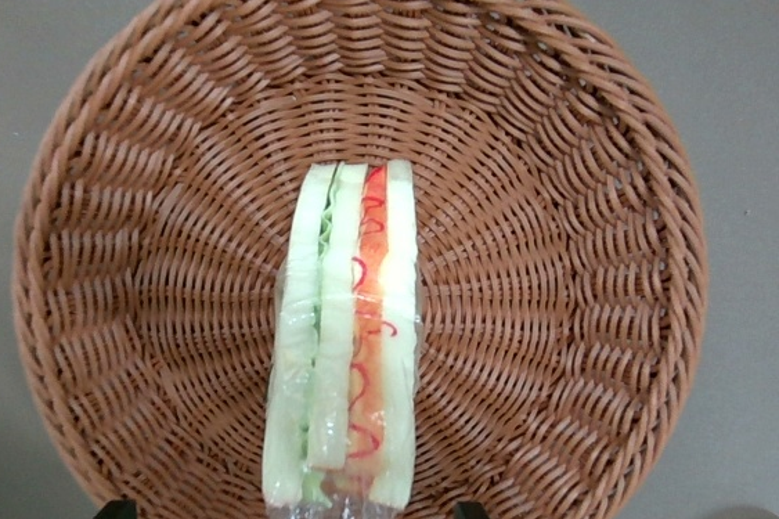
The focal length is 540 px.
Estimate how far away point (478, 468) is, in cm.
28.0
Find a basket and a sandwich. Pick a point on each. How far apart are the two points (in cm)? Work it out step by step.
Basket: at (100, 248), depth ~ 24.9 cm
Sandwich: at (342, 352), depth ~ 18.0 cm
Difference in the image plane ~ 12.1 cm
Depth difference = 24.9 - 18.0 = 6.9 cm
Total distance = sqrt(difference in the image plane**2 + depth difference**2) = sqrt(12.1**2 + 6.9**2) = 13.9 cm
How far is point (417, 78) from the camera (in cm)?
24.3
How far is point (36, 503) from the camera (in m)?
0.31
